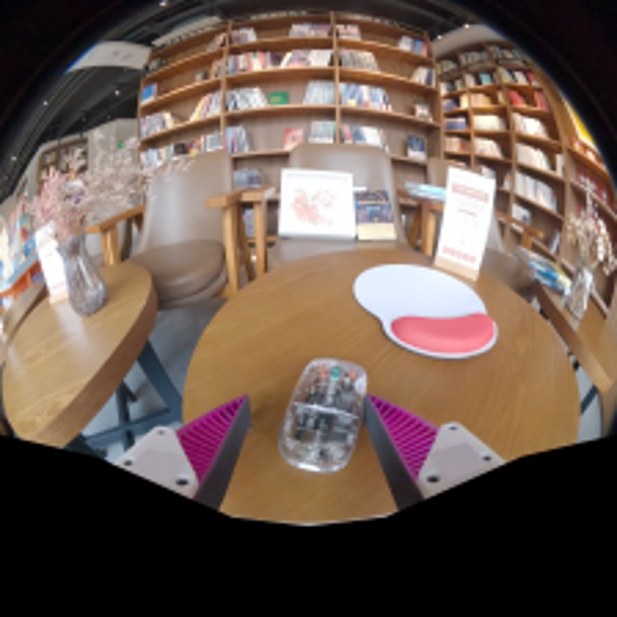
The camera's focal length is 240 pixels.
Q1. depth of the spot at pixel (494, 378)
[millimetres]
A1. Approximately 214 millimetres.

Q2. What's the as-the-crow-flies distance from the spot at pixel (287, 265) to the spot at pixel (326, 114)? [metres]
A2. I'd say 1.879 metres.

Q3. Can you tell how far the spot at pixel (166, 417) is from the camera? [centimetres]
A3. 58.1 centimetres or so.

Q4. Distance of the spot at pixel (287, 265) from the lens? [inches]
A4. The depth is 18.0 inches.

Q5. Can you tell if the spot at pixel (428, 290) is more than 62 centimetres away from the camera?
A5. no

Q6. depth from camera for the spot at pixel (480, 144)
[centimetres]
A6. Maybe 179.9 centimetres.

